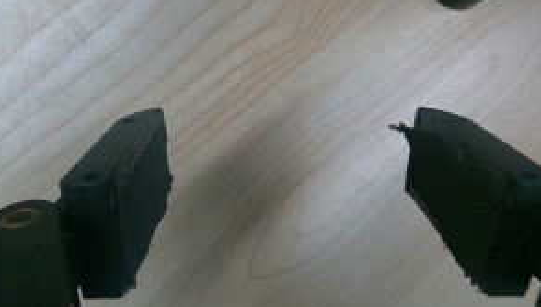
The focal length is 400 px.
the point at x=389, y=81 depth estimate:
0.149 metres
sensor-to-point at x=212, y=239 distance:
0.140 metres
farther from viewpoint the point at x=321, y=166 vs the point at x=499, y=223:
The point at x=321, y=166
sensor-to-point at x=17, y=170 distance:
0.129 metres
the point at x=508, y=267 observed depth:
0.077 metres
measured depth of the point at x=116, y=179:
0.072 metres
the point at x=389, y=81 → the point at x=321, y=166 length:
0.041 metres
